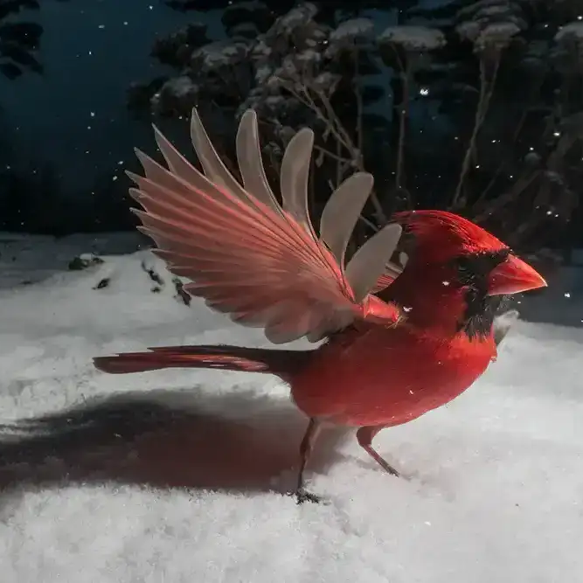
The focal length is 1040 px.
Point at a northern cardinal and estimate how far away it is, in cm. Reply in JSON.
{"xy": [321, 291], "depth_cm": 41.4}
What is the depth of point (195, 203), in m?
0.418
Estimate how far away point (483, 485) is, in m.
0.475
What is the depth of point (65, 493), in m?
0.438
